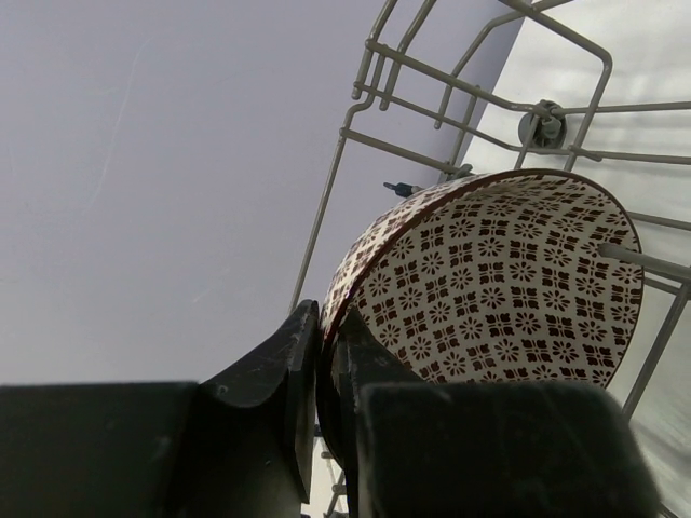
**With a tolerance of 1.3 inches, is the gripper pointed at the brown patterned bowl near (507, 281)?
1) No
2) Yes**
1

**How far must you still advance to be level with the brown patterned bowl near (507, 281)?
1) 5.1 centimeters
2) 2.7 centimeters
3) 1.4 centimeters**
2

